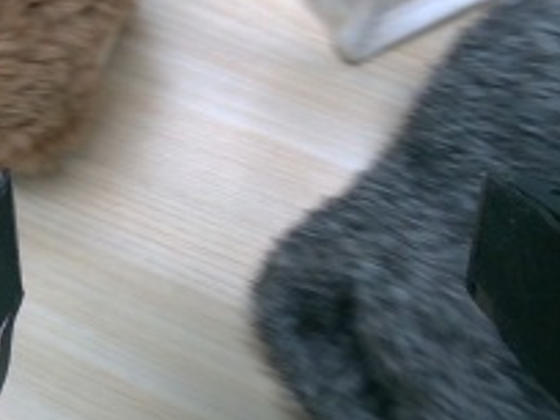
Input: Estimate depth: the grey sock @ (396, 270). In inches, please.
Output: Roughly 5.7 in
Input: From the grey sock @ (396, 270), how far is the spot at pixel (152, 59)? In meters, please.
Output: Roughly 0.104 m
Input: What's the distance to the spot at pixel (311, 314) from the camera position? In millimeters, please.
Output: Roughly 149 mm
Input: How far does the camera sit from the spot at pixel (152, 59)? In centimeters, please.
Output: Roughly 19.1 cm
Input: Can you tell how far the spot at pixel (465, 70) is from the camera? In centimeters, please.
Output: Roughly 16.5 cm
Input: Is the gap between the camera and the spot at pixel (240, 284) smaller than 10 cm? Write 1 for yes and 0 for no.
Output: 0
